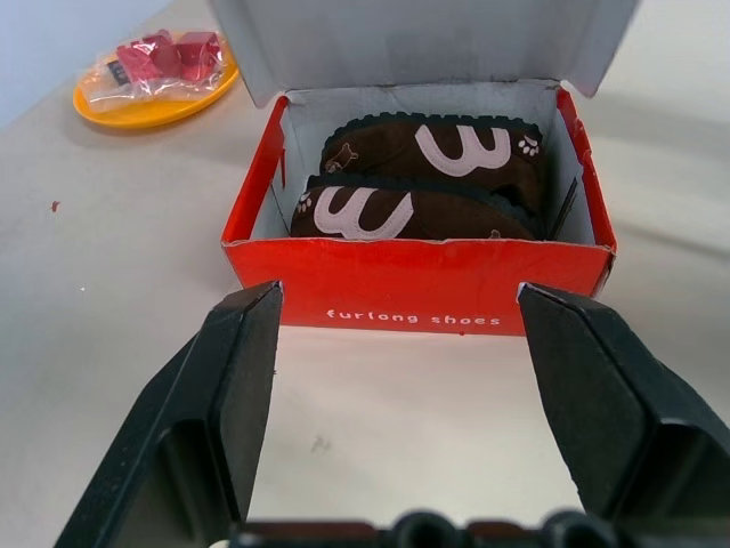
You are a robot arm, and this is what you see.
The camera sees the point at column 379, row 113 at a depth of 30.9 cm.
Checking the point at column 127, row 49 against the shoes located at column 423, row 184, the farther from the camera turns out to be the point at column 127, row 49.
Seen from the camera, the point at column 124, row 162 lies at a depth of 42.4 cm.
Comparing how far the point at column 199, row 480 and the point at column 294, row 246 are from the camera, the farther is the point at column 294, row 246.
